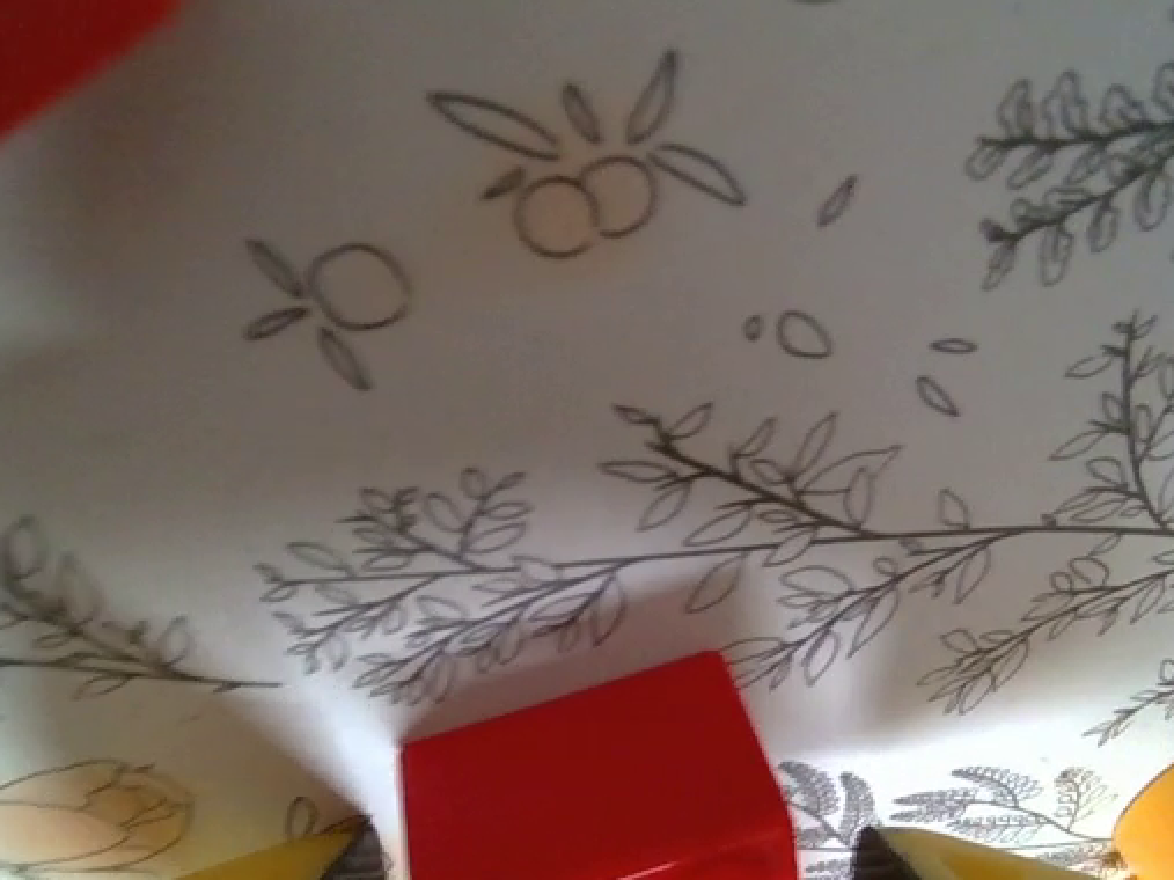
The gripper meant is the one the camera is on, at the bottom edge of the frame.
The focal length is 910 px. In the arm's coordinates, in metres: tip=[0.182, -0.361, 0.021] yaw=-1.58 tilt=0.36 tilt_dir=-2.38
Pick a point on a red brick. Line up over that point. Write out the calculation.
Red brick: at (605, 874)
Where the gripper would land: (618, 868)
Gap right in the picture ≈ -0.003 m
Gap up in the picture ≈ 0.019 m
Picture right, in the arm's axes = (cos(yaw), sin(yaw)) = (cos(-1.58), sin(-1.58)) = (-0.009, -1.000)
Picture up, in the arm's axes = (-sin(yaw), cos(yaw)) = (1.000, -0.009)
Move = gap right × picture right + gap up × picture up = -0.003 × (-0.009, -1.000) + 0.019 × (1.000, -0.009) = (0.019, 0.003) m
Goal = tip + move = (0.182, -0.361) + (0.019, 0.003) = (0.201, -0.358) m
Distance to move = √(0.019² + 0.003²) = 0.019 m
Lined up to begin with (within 0.02 m)? 0.019 < 0.02, so yes
